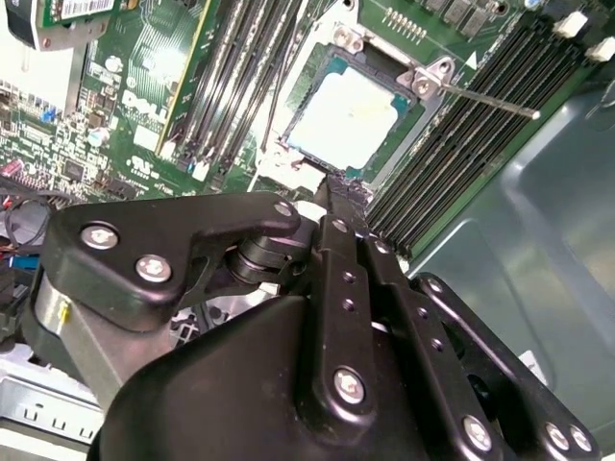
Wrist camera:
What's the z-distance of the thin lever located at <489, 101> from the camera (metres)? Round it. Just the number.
0.15
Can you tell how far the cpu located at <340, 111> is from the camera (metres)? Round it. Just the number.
0.20
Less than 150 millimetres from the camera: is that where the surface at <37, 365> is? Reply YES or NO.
NO.
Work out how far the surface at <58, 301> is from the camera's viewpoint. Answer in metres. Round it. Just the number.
0.07
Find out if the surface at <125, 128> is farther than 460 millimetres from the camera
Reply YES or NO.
NO.
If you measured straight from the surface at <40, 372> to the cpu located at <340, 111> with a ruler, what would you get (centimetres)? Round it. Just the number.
24
